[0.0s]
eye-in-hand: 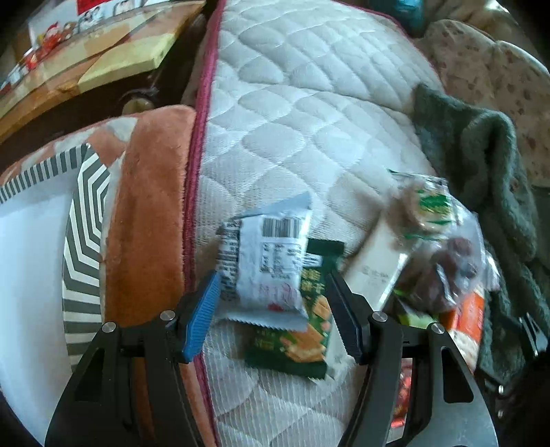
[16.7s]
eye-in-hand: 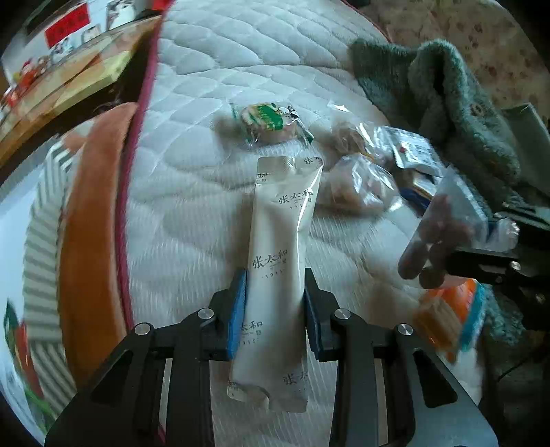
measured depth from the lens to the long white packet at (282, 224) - 118 mm
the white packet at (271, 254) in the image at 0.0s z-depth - 104 mm
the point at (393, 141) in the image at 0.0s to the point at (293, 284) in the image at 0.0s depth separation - 164 mm
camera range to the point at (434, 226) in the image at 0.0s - 135 mm
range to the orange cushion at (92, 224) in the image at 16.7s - 124 mm
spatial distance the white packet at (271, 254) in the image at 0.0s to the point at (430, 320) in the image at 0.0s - 137 mm
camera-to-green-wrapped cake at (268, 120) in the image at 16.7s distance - 171 mm
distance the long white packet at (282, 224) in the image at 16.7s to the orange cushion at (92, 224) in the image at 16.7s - 149 mm
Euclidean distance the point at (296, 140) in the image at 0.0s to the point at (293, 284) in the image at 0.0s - 155 mm
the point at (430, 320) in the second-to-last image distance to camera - 118 mm
